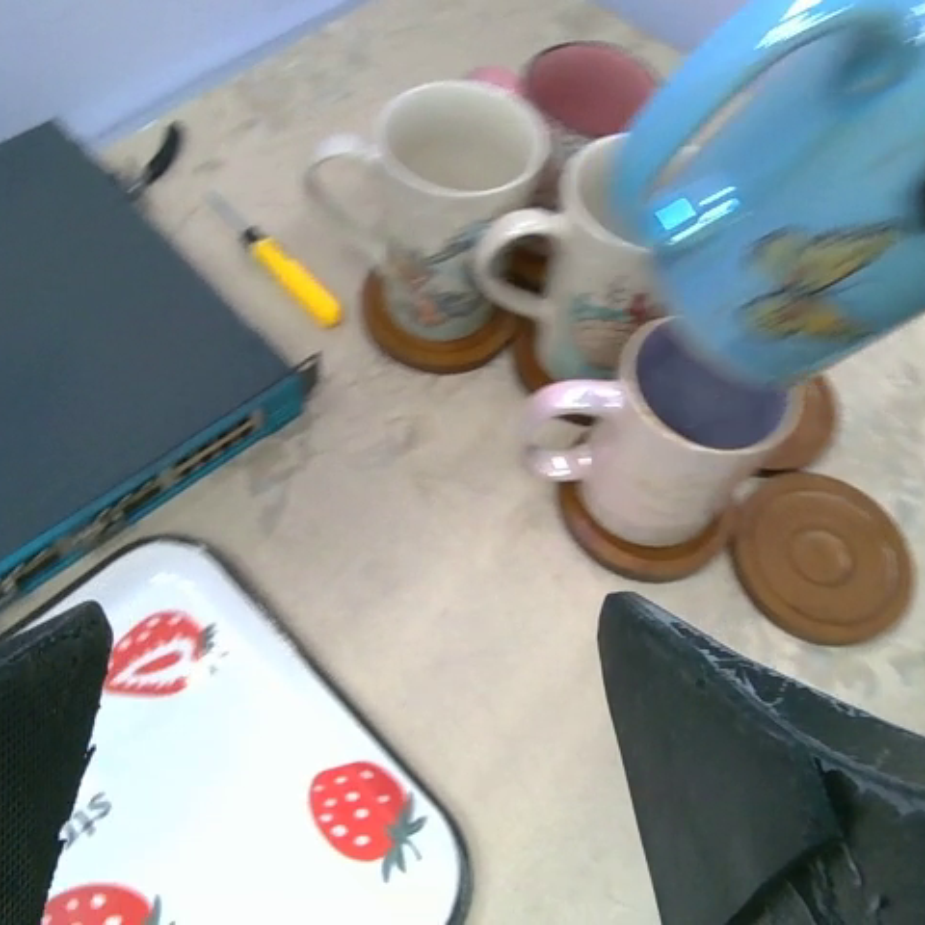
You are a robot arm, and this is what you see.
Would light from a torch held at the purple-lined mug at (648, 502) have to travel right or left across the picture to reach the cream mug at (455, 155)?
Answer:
left
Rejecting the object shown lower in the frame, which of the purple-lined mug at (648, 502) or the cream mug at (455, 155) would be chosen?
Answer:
the cream mug
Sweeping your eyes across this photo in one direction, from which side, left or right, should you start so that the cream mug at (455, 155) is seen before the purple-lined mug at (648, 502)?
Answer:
left
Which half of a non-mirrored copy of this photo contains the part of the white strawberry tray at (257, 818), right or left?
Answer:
left
